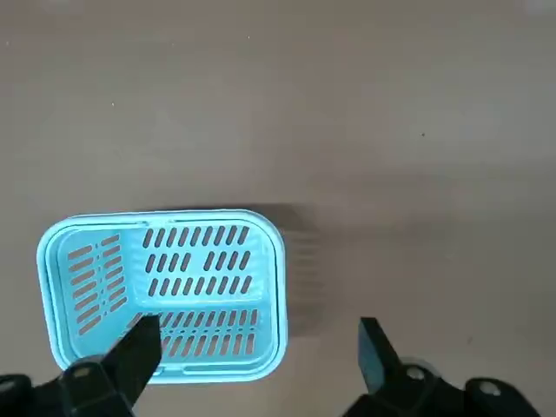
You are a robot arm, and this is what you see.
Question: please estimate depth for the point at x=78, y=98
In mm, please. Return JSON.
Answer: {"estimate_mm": 579}

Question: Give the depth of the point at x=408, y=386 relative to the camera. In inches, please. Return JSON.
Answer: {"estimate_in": 3.6}

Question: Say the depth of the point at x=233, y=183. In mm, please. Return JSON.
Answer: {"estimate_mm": 597}

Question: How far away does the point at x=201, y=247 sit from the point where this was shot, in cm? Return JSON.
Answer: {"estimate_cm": 61.4}

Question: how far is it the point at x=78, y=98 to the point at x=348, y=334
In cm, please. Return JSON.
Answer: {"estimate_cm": 64.5}

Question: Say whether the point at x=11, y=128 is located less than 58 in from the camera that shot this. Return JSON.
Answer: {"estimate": true}

